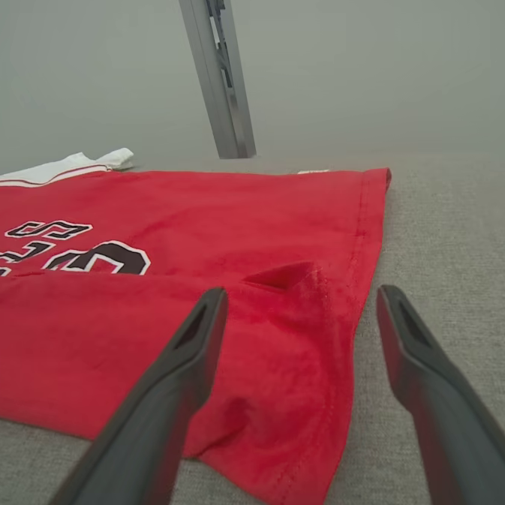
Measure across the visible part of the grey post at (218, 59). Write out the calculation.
True size ≈ 7.6 cm
Endpoints: (194, 64), (239, 56)
Apparent size = √((239 − 194)² + (64 − 56)²) = 46 px
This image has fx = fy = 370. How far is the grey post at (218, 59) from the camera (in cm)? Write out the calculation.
Depth = focal length × true size / apparent size = 370 × 7.6 / 46 = 61.1 cm
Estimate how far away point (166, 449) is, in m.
0.066
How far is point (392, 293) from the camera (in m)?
0.101
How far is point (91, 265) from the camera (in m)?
0.237
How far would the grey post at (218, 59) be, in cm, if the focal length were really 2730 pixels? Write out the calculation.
Depth = focal length × true size / apparent size = 2730 × 7.6 / 46 = 451.0 cm
